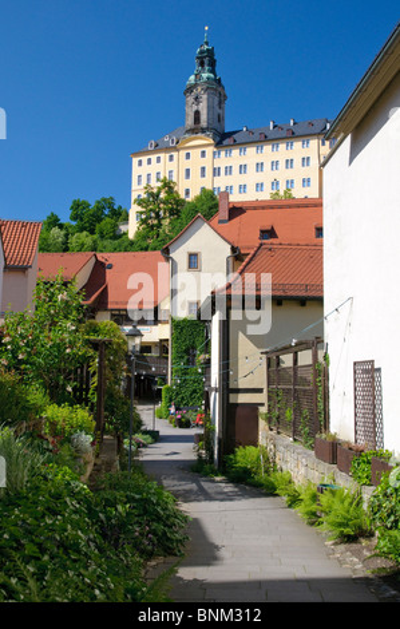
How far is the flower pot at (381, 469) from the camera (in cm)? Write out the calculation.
Endpoints: (375, 457), (375, 486)
Physical size ~ 35.0 cm
Size in pixels = 486 - 457 = 29 px
Focal length ~ 580 px
Distance from the camera = focal length * physical size / size in pixels = 580 * 35.0 / 29 = 700.0 cm
